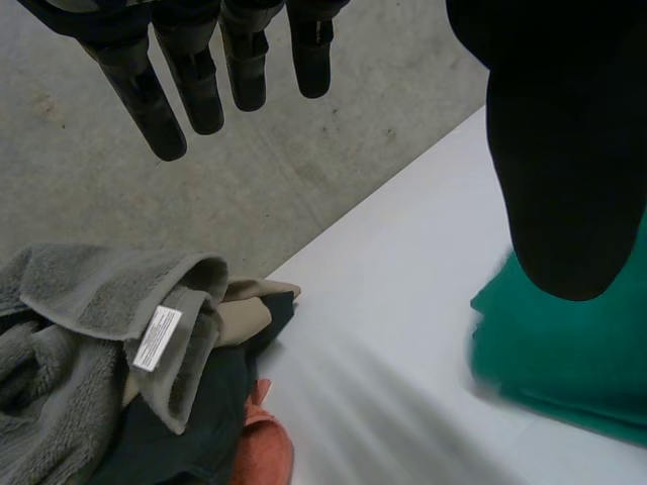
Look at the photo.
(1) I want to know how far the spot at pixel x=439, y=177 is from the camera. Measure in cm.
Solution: 62.5cm
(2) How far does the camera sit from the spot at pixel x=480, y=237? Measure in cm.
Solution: 40.8cm
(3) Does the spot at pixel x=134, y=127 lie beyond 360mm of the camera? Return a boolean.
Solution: True
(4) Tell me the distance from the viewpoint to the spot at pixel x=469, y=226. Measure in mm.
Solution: 440mm
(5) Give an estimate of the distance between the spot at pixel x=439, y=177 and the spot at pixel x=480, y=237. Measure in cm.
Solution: 24.0cm
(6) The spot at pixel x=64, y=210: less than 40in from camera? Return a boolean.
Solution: True
